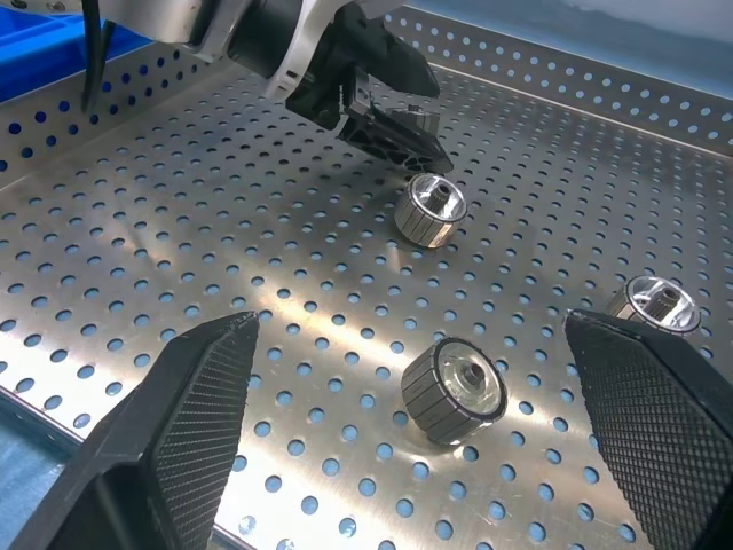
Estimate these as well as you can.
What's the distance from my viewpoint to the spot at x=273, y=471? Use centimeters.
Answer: 17.8 cm.
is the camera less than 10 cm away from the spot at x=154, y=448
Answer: Yes.
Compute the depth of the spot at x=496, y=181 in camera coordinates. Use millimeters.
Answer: 333 mm.
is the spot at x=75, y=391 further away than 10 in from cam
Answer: No.
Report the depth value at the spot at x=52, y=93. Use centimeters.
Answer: 26.5 cm.
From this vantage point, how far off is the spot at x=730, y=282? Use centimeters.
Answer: 29.1 cm.
